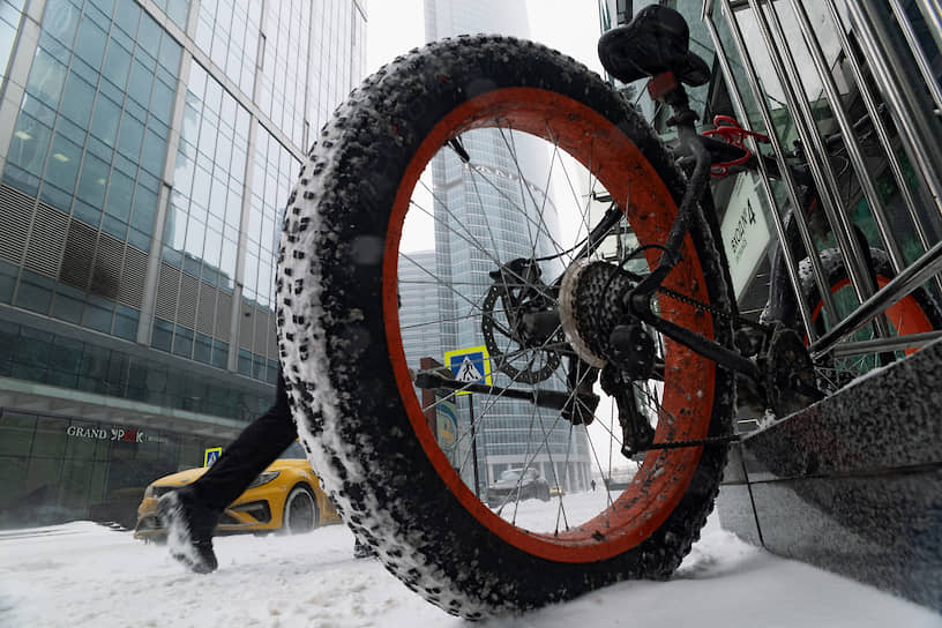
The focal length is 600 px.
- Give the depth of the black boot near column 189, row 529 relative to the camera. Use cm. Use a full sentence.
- Seen from the camera, the black boot near column 189, row 529 lies at a depth of 191.1 cm.
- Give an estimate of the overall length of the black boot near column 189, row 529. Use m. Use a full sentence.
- Tip to tip, the black boot near column 189, row 529 measures about 0.280 m.
